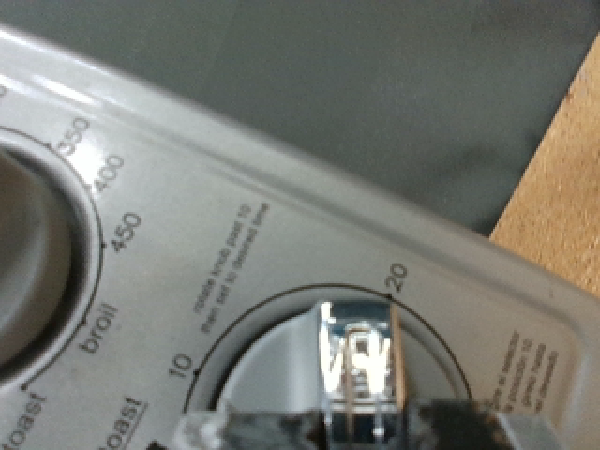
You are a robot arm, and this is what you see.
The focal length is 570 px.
Q: Who's farther from the camera here, the spot at pixel (x=255, y=62) or the spot at pixel (x=21, y=75)?
A: the spot at pixel (x=255, y=62)
Q: The spot at pixel (x=533, y=42) closer than the spot at pixel (x=188, y=182)?
A: no
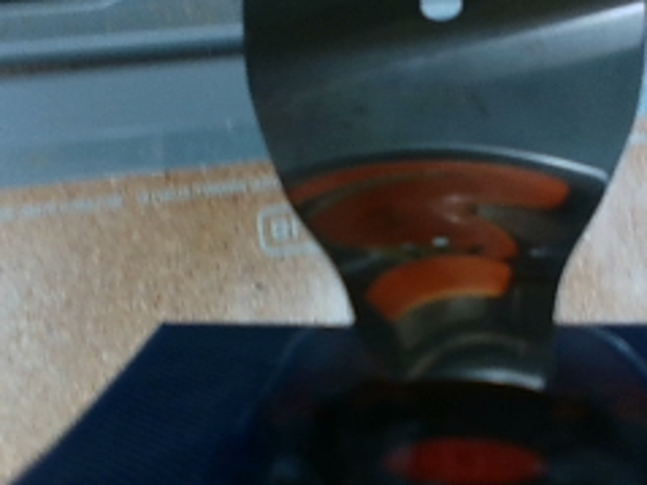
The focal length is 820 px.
Q: Who's farther from the camera here, the spot at pixel (x=31, y=139) or the spot at pixel (x=134, y=302)?
A: the spot at pixel (x=134, y=302)
Q: The spot at pixel (x=63, y=134) closer than the spot at pixel (x=109, y=318)?
A: yes
